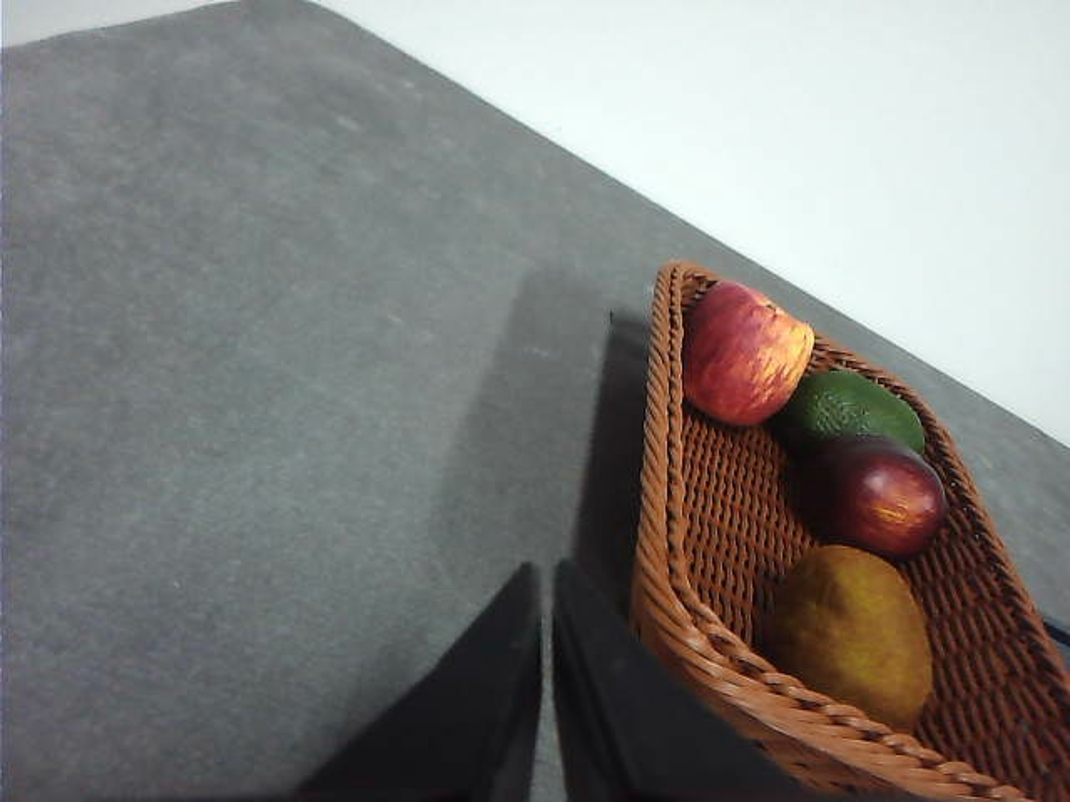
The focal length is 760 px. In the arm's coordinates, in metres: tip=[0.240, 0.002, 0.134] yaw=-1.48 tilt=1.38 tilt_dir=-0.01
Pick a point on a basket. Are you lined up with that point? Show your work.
Basket: at (701, 552)
Spot straight below the gripper: below the picture
Error right in the picture ≈ 0.124 m
Error up in the picture ≈ 0.153 m
Picture right, in the arm's axes = (cos(yaw), sin(yaw)) = (cos(-1.48), sin(-1.48)) = (0.091, -0.996)
Picture up, in the arm's axes = (-sin(yaw), cos(yaw)) = (0.996, 0.091)
Move = error right × picture right + error up × picture up = 0.124 × (0.091, -0.996) + 0.153 × (0.996, 0.091) = (0.164, -0.110) m
Target = tip + move = (0.240, 0.002) + (0.164, -0.110) = (0.404, -0.108) m
Distance to move = √(0.164² + (-0.110)²) = 0.197 m
Lined up (within 0.02 m)? 0.197 ≥ 0.02, so no
